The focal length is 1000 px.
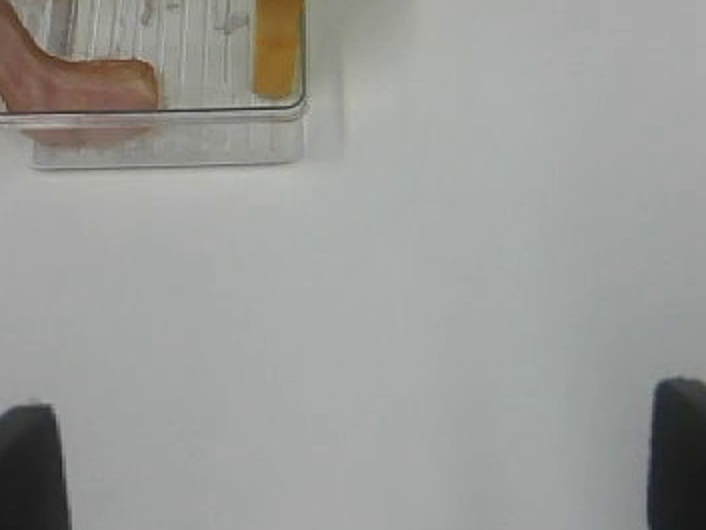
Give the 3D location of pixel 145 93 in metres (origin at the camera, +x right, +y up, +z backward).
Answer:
(-0.091, 0.075, -0.434)

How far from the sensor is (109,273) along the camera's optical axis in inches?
16.43

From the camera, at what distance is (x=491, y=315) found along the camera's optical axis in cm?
41.0

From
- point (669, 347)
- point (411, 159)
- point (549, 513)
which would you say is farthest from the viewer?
point (411, 159)

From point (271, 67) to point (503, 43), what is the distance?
0.12 m

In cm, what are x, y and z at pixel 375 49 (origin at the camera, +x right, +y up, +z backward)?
(1.0, 10.3, -47.0)

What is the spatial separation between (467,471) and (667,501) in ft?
0.88

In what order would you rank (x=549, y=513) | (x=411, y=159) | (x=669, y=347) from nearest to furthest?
(x=549, y=513) → (x=669, y=347) → (x=411, y=159)

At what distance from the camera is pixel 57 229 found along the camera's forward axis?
42.6 centimetres

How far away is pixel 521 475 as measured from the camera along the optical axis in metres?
0.38

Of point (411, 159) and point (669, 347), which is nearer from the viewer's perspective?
point (669, 347)

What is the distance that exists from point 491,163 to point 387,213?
0.175 ft

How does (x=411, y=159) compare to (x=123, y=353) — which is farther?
(x=411, y=159)

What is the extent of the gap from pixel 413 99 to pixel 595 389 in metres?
0.15

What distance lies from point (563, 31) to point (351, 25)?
0.334 ft

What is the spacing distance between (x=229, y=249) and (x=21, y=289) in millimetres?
86

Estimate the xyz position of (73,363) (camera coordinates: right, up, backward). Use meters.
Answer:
(-0.111, -0.039, -0.400)

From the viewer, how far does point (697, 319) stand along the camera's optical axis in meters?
0.41

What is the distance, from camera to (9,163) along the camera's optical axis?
44.0cm

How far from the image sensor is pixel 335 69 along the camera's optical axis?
18.29 inches

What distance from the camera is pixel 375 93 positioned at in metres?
0.46

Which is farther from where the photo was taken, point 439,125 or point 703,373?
point 439,125

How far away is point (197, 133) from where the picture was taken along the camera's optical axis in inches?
16.46
